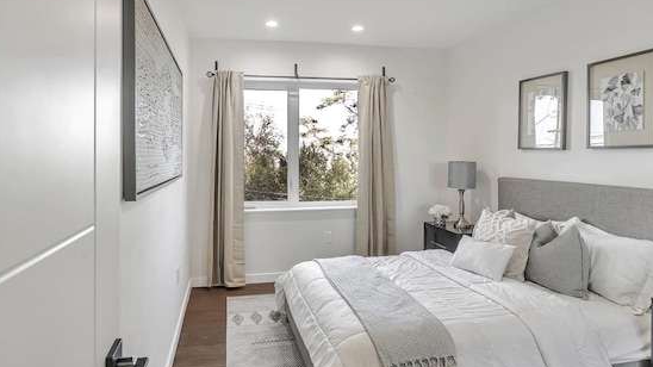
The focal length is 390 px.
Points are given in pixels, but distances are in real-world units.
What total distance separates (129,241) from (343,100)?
3517mm

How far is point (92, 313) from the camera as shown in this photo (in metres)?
0.64

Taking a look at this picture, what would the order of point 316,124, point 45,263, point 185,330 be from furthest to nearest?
1. point 316,124
2. point 185,330
3. point 45,263

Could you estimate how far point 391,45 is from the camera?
453 centimetres

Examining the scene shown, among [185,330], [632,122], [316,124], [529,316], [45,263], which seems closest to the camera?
[45,263]

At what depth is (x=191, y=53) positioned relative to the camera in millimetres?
4157

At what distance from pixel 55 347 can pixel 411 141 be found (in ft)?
14.7

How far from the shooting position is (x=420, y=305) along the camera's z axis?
215 centimetres

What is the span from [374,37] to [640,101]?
253cm

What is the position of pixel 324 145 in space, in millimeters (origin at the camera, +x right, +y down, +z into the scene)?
(-21, -446, 4627)

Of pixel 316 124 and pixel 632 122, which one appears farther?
pixel 316 124

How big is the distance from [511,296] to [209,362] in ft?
6.59

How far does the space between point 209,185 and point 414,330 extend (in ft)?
9.76

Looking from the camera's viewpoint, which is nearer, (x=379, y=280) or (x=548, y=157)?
(x=379, y=280)

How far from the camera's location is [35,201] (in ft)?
1.43

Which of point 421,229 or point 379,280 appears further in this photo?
point 421,229

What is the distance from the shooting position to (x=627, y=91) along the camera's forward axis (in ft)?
8.31

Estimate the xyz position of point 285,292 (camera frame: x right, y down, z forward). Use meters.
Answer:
(-0.33, 0.87, 3.15)

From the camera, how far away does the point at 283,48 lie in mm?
4347

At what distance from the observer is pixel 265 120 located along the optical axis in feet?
14.7

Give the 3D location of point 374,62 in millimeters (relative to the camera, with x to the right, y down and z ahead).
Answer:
(563, -1414, 4542)

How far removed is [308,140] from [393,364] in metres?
3.16

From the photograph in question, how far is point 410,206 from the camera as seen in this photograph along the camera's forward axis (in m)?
4.70
